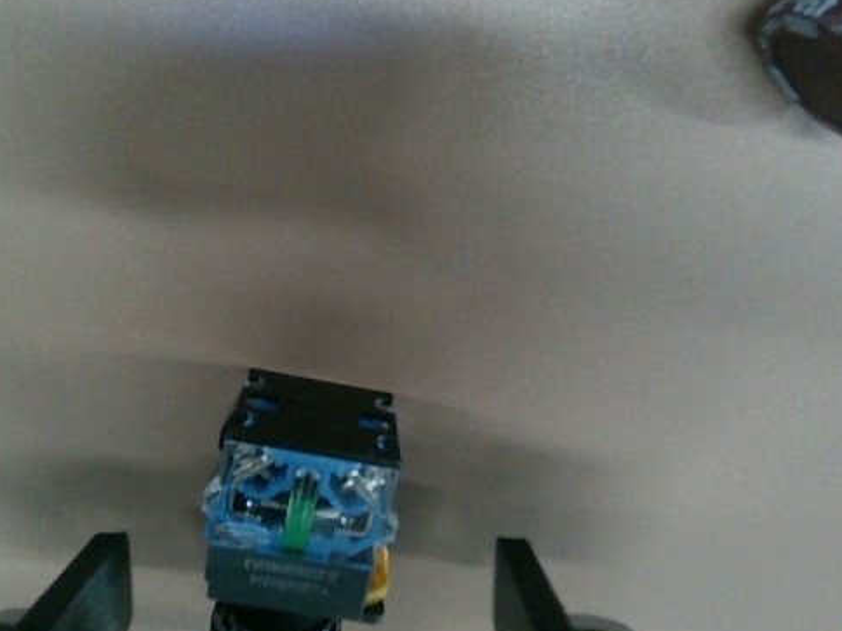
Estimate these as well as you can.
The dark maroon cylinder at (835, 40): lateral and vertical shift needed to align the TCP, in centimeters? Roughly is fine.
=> Right: 8 centimeters, up: 11 centimeters.
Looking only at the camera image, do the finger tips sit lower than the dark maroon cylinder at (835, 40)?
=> Yes.
